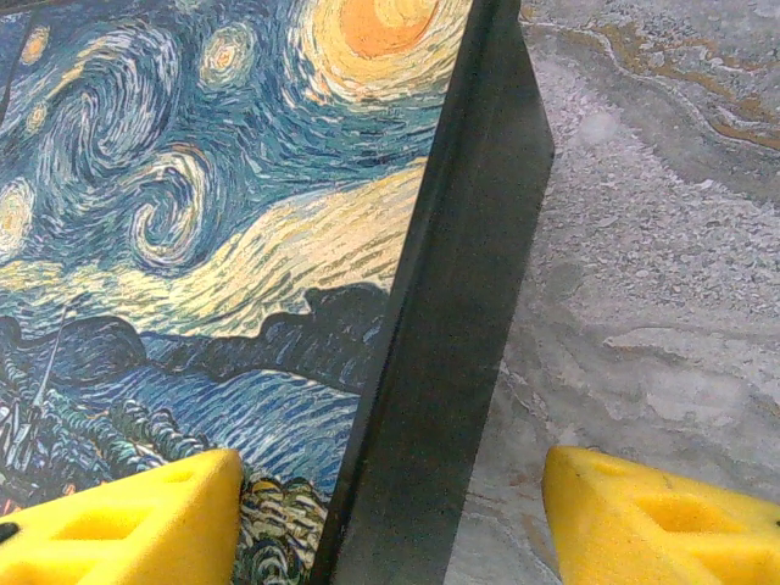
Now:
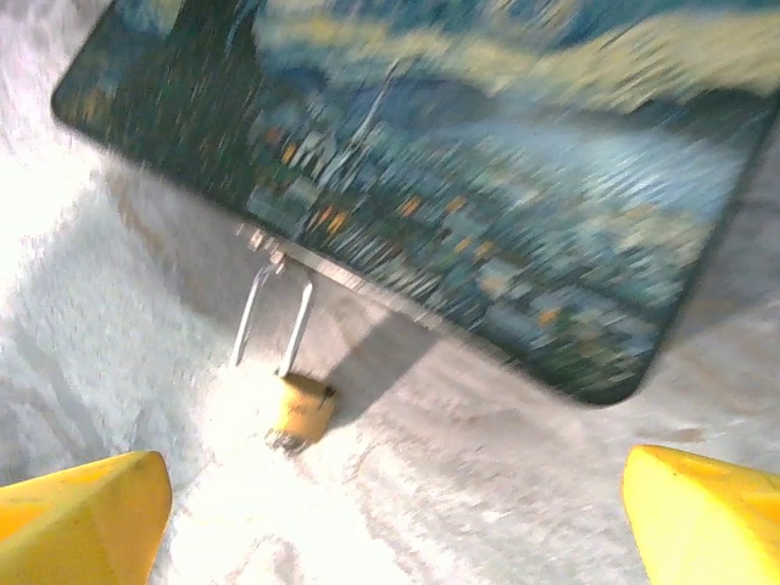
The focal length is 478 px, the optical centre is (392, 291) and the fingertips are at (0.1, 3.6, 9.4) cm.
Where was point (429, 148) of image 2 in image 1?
[89, 409]
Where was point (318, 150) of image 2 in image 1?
[8, 421]
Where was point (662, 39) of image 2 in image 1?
[276, 238]
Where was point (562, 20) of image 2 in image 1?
[191, 230]
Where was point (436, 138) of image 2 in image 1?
[95, 396]
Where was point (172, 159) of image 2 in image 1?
out of view
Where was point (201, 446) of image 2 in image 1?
out of view
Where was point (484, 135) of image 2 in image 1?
[130, 389]
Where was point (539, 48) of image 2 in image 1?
[175, 267]
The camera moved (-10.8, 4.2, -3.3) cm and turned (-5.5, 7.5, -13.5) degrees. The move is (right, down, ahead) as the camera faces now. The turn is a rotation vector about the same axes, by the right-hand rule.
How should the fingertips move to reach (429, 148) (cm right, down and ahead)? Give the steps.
In image 1: (89, 409)
Lens distortion: small
Without the rotation = (89, 409) rotated by (5.5, -7.5, 13.5) degrees = (-18, 283)
Disparity in x = -18 − 429 = -447 px
Pixels from centre = -18 − 392 = -410 px
Depth = (focal length × move right − pixels from centre × move ahead) / disparity = (478 × (-10.8) − (-410) × (-3.3)) / (-447) = (-5162.4 − 1353) / (-447) = -6515.4 / (-447) = 14.6 cm
Right of the camera = (x − centre x) × depth / focal length = (429 − 392) × 14.6 / 478 = 1.1 cm
Down from the camera = (y − centre y) × depth / focal length = (148 − 291) × 14.6 / 478 = -4.4 cm
From the fingertips = (right, down, depth) − fingertips = (1.1, -4.4, 14.6) − (0.1, 3.6, 9.4) = (1.0, -8.0, 5.2) cm
Would closing now pinch that exact spot? no
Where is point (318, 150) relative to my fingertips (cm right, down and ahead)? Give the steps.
In image 1: (8, 421)
Lens distortion: small
Without the rotation = (8, 421) rotated by (5.5, -7.5, 13.5) degrees = (-119, 276)
Disparity in x = -119 − 318 = -437 px
Pixels from centre = -119 − 392 = -511 px
Depth = (focal length × move right − pixels from centre × move ahead) / disparity = (478 × (-10.8) − (-511) × (-3.3)) / (-437) = (-5162.4 − 1686.3) / (-437) = -6848.7 / (-437) = 15.7 cm
Right of the camera = (x − centre x) × depth / focal length = (318 − 392) × 15.7 / 478 = -2.4 cm
Down from the camera = (y − centre y) × depth / focal length = (150 − 291) × 15.7 / 478 = -4.6 cm
From the fingertips = (right, down, depth) − fingertips = (-2.4, -4.6, 15.7) − (0.1, 3.6, 9.4) = (-2.5, -8.2, 6.3) cm
Would closing now pinch that exact spot? no
